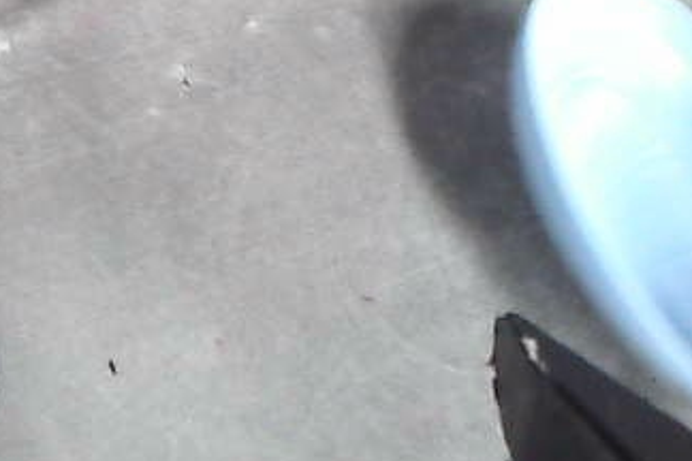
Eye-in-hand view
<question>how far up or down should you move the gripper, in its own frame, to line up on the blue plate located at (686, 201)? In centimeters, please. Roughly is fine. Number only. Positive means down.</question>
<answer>13</answer>
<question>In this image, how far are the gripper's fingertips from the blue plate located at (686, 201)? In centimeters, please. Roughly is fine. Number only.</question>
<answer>40</answer>
